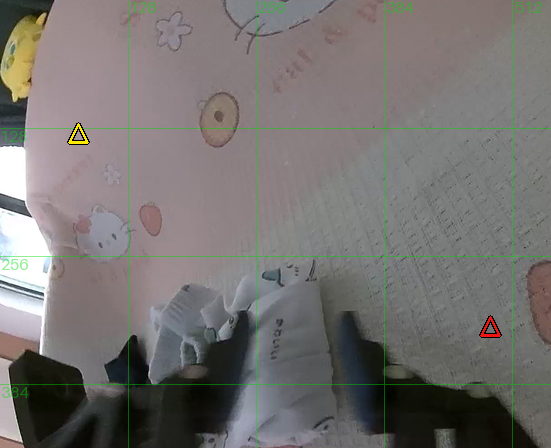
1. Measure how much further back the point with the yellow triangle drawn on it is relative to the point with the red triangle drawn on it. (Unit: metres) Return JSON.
{"value_m": 0.327}
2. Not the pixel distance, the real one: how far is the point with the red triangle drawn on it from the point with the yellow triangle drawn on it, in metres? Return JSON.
{"value_m": 0.583}
